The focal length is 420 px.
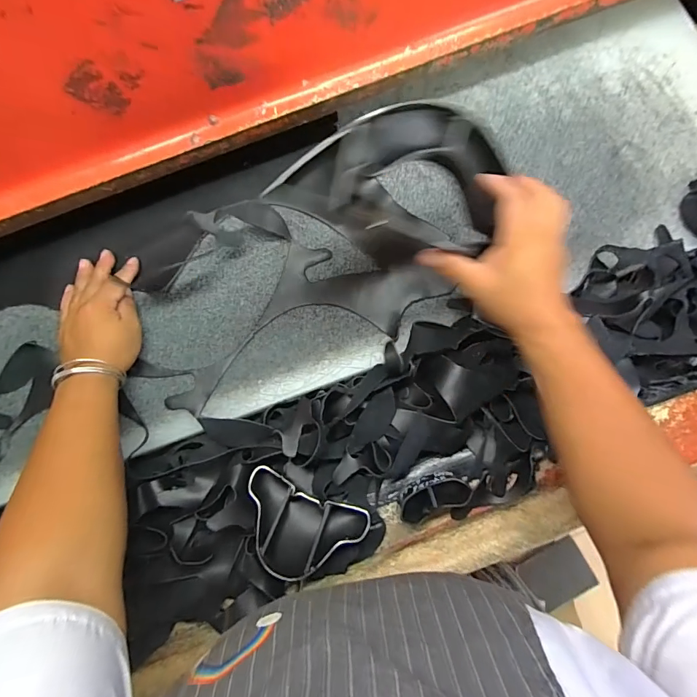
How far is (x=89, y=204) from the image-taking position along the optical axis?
0.472m

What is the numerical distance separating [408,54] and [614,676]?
56.2 cm

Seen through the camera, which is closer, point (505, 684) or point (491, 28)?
point (505, 684)

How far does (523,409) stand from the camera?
1.508ft

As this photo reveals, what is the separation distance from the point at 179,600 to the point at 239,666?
0.794 ft

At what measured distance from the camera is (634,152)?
508 millimetres

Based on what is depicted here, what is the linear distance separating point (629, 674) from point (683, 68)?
26.06 inches

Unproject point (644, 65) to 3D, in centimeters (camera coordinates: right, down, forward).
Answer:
(37.4, -35.8, 52.9)

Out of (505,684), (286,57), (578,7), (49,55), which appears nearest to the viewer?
(505,684)

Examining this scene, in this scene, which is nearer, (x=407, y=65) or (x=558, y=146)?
(x=407, y=65)

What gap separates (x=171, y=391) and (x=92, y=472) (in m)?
0.118

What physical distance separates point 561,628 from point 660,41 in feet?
2.217

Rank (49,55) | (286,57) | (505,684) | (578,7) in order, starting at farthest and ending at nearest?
(578,7) > (286,57) > (49,55) > (505,684)

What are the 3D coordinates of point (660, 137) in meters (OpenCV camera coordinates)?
(0.381, -0.257, 0.509)

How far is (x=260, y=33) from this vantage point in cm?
38.7

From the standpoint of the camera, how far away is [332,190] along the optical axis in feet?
1.065

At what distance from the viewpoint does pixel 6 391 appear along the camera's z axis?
0.474 meters

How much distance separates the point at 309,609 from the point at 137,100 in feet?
1.542

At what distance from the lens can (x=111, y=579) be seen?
1.104 feet

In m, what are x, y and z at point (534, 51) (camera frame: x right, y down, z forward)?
(0.240, -0.384, 0.540)

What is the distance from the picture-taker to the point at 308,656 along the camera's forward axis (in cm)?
23.3

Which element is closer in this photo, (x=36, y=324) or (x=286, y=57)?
(x=286, y=57)

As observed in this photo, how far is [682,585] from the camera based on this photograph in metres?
0.260
